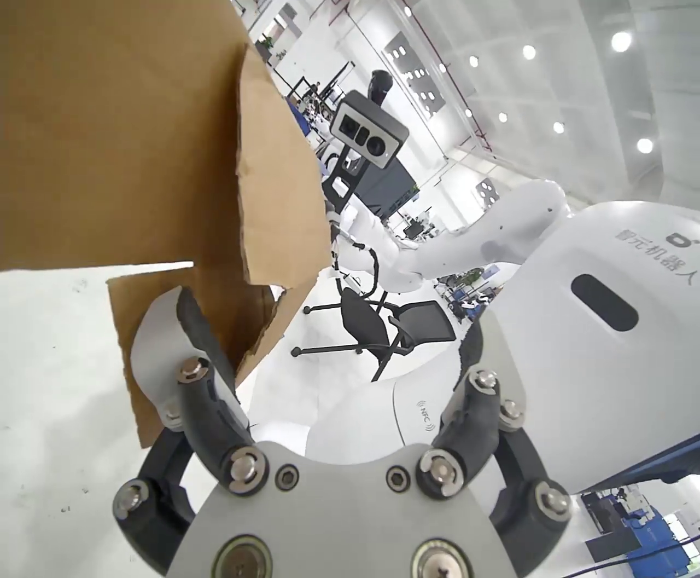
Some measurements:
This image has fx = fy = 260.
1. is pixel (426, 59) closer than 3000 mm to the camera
No
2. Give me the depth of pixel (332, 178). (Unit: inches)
About 11.6 in from the camera.
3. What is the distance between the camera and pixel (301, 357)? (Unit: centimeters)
The depth is 165.5 cm.
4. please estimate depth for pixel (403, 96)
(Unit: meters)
Estimated at 5.814 m.
